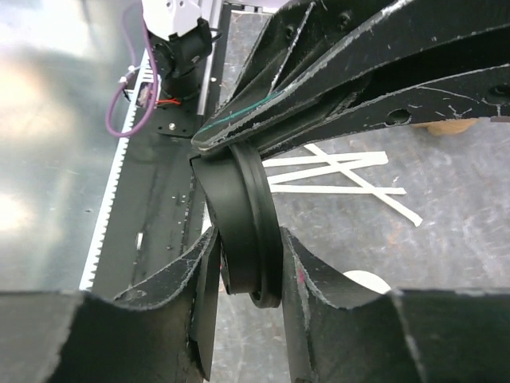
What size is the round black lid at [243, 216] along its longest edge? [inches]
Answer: 2.9in
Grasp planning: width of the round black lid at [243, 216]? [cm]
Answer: 2.5cm
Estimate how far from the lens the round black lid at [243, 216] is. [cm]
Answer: 13.0cm
